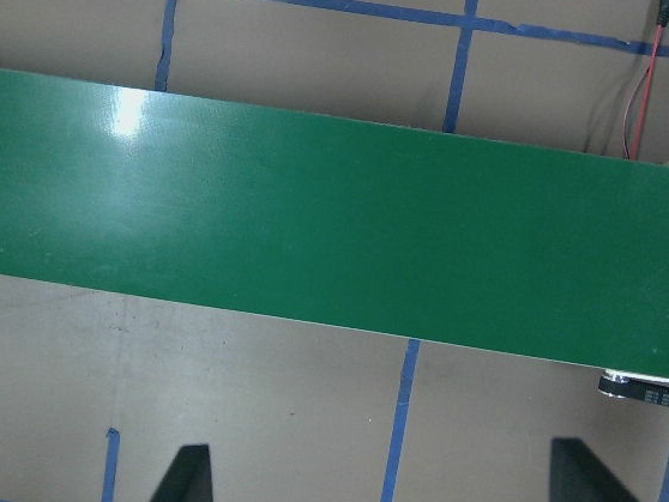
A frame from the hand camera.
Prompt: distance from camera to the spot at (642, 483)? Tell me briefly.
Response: The distance between the lens and the spot at (642, 483) is 48.1 cm.

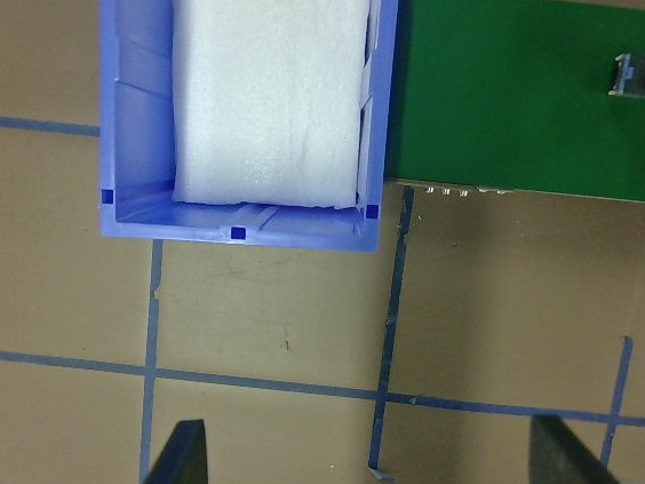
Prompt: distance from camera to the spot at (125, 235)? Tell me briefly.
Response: The distance between the lens and the spot at (125, 235) is 38.1 cm.

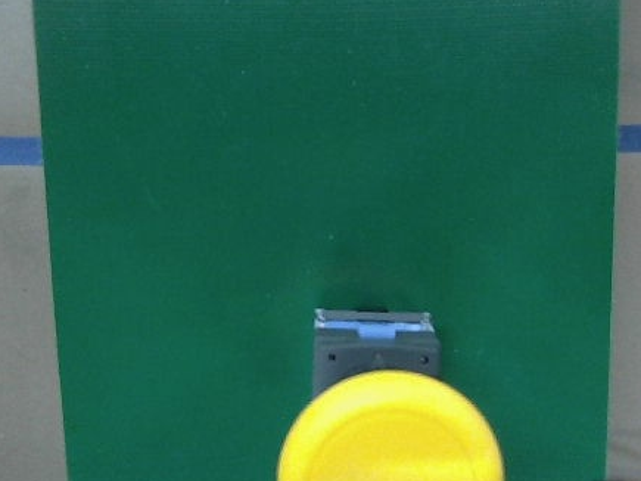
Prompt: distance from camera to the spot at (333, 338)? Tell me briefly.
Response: The distance between the lens and the spot at (333, 338) is 17.3 cm.

